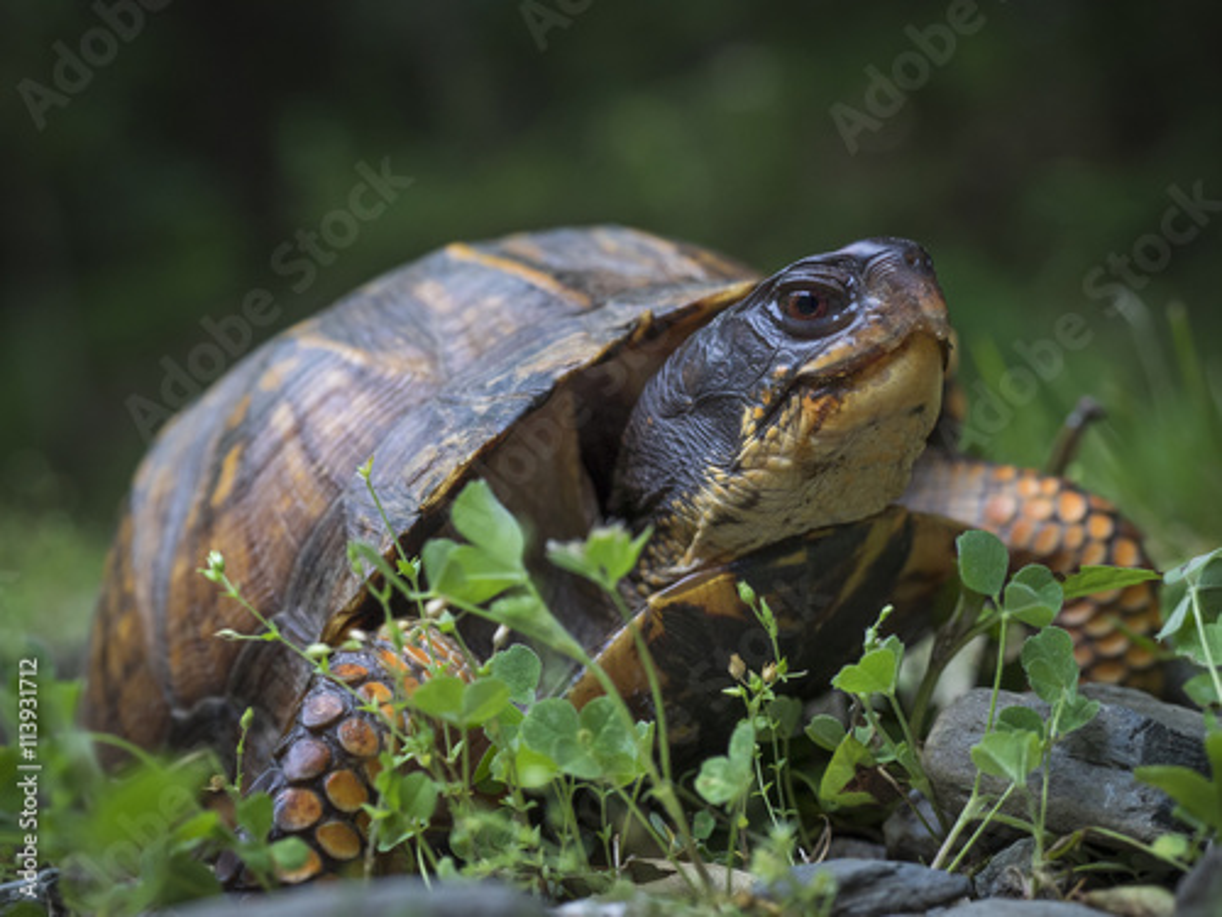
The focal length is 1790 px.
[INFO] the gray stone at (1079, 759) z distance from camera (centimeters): 21
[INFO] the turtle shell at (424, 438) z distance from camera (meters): 0.25
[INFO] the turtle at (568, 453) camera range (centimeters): 26
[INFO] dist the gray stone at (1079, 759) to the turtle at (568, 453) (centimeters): 9
